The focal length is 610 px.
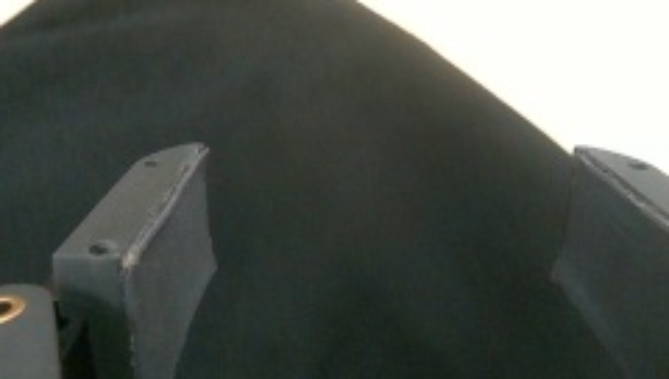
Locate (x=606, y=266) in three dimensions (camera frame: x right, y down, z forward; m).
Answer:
(0.041, 0.011, 0.093)

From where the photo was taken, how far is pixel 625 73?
208 mm

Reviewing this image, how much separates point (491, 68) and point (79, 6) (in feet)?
0.50

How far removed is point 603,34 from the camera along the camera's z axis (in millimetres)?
217

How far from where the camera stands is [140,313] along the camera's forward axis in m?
0.07

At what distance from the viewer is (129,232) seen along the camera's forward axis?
7.5 cm

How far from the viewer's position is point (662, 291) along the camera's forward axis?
0.260 ft

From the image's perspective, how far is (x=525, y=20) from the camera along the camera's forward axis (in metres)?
0.22

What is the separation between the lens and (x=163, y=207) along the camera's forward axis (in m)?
0.08

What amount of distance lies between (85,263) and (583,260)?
7.6 centimetres

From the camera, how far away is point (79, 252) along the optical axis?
0.07 metres

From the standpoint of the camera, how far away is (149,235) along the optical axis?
0.249 ft

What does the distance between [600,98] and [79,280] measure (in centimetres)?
18.2

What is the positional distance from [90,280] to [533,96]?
169 millimetres

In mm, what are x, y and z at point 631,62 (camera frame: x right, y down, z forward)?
(105, -45, 210)

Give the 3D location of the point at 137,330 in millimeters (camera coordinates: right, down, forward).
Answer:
(-23, 17, 73)

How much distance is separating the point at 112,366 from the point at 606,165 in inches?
2.98
